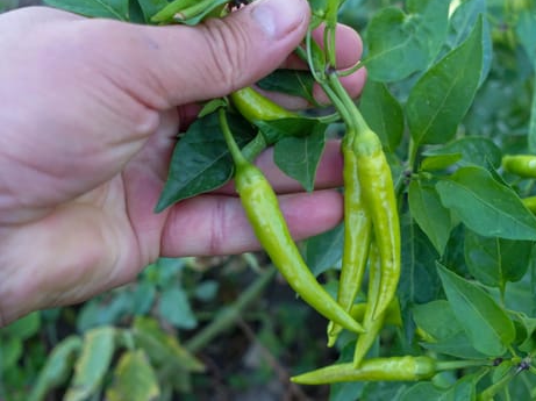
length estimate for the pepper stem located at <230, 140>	1.9 centimetres
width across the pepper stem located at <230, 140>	0.3 centimetres
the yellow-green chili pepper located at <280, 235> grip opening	0.9 centimetres
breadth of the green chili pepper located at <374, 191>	1.0 centimetres
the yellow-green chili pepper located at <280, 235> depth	30.4 centimetres
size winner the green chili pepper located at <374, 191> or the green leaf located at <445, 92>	the green chili pepper
